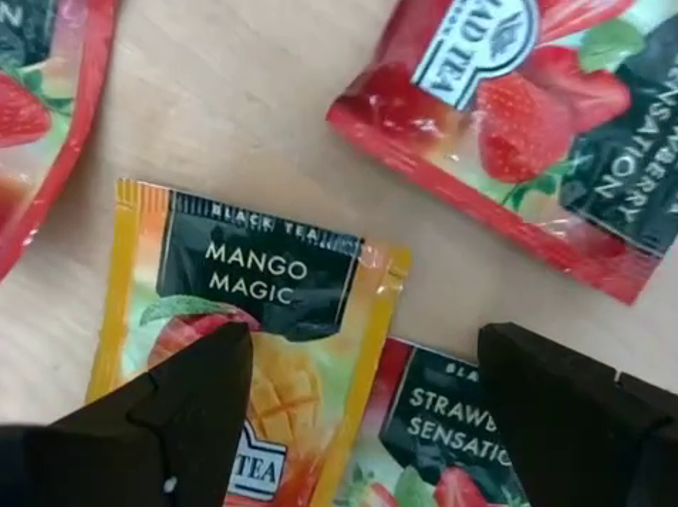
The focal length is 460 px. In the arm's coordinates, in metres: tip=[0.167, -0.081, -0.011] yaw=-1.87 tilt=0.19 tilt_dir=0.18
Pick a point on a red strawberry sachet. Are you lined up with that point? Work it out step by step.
Red strawberry sachet: pixel (556, 107)
Spot straight below the gripper: (366, 332)
Error right in the image ≈ 0.038 m
Error up in the image ≈ 0.050 m
Image right, in the arm's axes = (cos(yaw), sin(yaw)) = (cos(-1.87), sin(-1.87)) = (-0.295, -0.956)
Image up, in the arm's axes = (-sin(yaw), cos(yaw)) = (0.956, -0.295)
Move = error right · image right + error up · image up = 0.038 · (-0.295, -0.956) + 0.050 · (0.956, -0.295) = (0.037, -0.051) m
Target = tip + move = (0.167, -0.081) + (0.037, -0.051) = (0.204, -0.132) m
Length of the move = √(0.037² + (-0.051)²) = 0.063 m
Lined up (within 0.02 m)? 0.063 ≥ 0.02, so no
